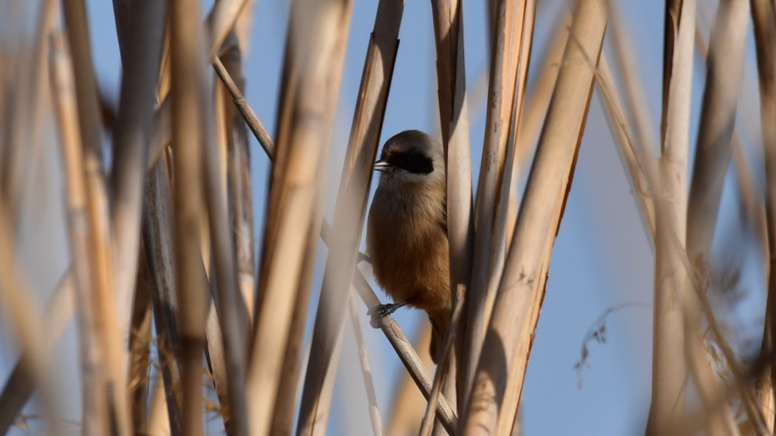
(1) The point at 183,57 vs the bird perched on reed: is the first one nearer the camera? Write 1 for yes and 0 for no.
Solution: 1
(2) what depth is the point at 506,94 at
Round it.
Solution: around 33 centimetres
(3) does the camera sit more than 10 centimetres from the point at 287,166
Write 1 for yes and 0 for no.
Solution: 1
(4) How far is the point at 506,94 away from the bird perched on reed located at 412,230? Round it.
Solution: around 21 centimetres
(5) Range to the point at 590,34? Round it.
Solution: around 32 centimetres
